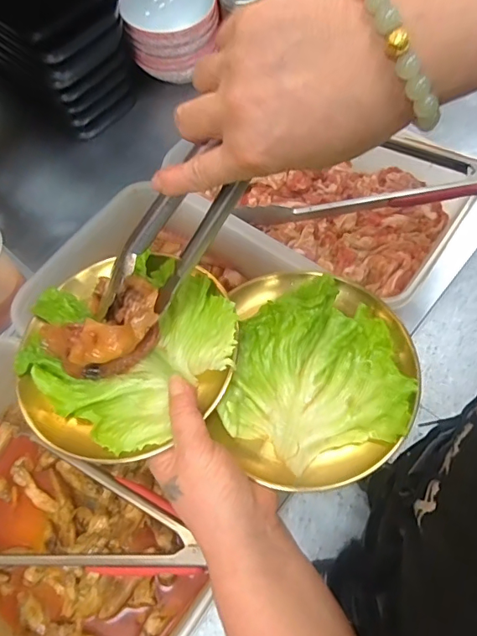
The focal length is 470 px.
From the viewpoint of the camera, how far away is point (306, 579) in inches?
11.35

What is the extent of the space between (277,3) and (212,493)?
25.6 centimetres

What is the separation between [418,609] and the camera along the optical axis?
0.235 meters

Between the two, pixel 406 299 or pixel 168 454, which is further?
pixel 406 299

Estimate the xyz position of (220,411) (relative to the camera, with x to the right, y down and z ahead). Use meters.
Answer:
(-0.013, 0.066, 0.333)

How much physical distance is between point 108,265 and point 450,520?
299mm

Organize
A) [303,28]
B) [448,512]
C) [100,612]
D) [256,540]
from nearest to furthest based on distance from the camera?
[303,28], [448,512], [256,540], [100,612]

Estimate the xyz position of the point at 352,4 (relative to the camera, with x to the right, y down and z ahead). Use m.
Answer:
(0.046, -0.127, 0.189)

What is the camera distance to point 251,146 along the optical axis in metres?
0.218

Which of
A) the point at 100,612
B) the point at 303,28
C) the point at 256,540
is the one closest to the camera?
the point at 303,28

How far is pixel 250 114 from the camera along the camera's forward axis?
213 mm

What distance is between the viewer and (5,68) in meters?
0.683

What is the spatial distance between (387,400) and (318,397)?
0.049m

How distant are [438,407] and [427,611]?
111.9 centimetres

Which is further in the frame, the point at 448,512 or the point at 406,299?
the point at 406,299

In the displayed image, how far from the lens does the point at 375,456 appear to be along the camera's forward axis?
12.62 inches

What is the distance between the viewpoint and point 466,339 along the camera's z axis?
1356 mm

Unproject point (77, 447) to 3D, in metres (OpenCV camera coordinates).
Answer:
(-0.109, 0.088, 0.323)

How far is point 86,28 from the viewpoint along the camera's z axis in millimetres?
583

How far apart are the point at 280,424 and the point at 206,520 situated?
82mm

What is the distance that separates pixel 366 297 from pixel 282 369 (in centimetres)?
8.9

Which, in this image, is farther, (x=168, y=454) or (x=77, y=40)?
(x=77, y=40)

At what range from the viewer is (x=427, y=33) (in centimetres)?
18.3
